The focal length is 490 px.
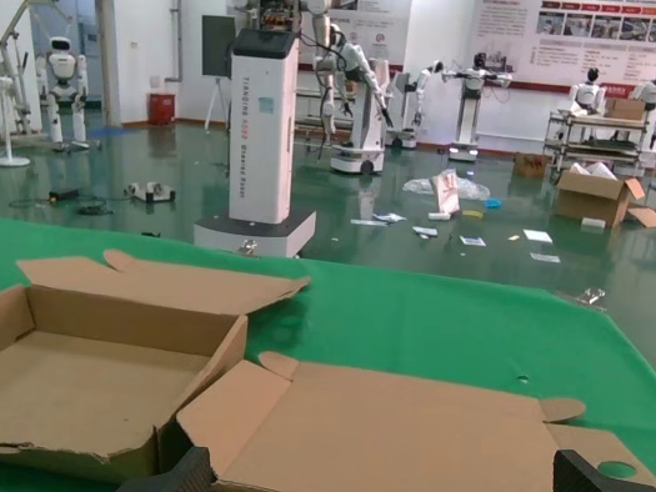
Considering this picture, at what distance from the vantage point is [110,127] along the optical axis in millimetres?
7172

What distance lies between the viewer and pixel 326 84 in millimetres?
4466

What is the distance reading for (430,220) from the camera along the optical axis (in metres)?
3.893

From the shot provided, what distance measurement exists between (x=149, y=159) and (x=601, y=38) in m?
5.585

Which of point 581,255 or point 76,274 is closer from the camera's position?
point 76,274

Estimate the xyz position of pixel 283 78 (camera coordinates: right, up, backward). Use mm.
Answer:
(-218, 820, -2416)

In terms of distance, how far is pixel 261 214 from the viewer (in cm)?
269.8

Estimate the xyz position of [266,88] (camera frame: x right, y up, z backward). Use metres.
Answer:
(-0.301, 0.781, -2.449)

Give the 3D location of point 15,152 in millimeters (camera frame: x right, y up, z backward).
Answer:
(-3375, 1005, -5378)

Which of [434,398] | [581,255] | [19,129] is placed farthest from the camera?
[19,129]

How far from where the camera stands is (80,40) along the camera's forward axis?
628.4 cm

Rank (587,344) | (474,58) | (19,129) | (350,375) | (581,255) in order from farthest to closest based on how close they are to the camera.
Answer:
(474,58), (19,129), (581,255), (587,344), (350,375)

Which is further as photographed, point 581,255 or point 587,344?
point 581,255

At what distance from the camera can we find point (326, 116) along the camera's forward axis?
4.863 metres

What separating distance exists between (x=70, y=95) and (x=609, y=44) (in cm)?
640.8

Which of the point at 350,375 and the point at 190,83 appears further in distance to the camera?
the point at 190,83

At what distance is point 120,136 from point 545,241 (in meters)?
5.640

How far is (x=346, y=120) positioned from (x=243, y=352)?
513.1 cm

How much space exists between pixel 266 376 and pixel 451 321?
0.289 meters

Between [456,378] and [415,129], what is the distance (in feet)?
20.659

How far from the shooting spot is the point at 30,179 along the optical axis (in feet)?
14.761

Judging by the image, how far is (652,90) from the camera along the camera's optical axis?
5245 millimetres

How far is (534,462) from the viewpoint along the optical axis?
1.193 ft
